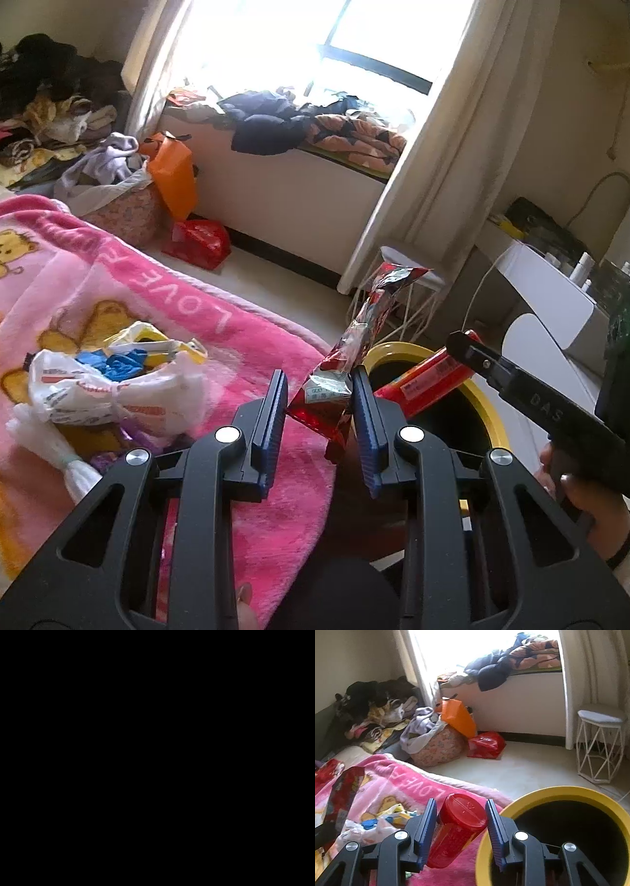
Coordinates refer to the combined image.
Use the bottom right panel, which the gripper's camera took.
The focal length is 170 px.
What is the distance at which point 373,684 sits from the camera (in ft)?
4.733

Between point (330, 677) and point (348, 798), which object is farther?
point (330, 677)

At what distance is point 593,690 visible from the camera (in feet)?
2.806

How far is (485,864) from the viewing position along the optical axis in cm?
19.3

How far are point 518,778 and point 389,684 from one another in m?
1.690

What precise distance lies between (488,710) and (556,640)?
939mm

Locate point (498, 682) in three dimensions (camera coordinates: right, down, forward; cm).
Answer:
(23.0, -64.7, 132.7)

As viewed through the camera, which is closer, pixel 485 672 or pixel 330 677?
pixel 485 672

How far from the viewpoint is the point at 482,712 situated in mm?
1658

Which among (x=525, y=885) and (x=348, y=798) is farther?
(x=348, y=798)

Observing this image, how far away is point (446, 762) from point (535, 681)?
109.3 centimetres

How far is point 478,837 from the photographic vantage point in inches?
11.08

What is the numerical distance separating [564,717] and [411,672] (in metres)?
1.662

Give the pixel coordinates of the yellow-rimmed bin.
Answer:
(626, 828)

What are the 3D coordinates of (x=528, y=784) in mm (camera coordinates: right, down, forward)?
(381, 181, 1083)

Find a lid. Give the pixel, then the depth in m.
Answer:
(466,811), 0.104 m

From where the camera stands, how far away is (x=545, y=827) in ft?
0.941

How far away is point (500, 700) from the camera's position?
57.96 inches

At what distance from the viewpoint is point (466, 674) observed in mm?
1569
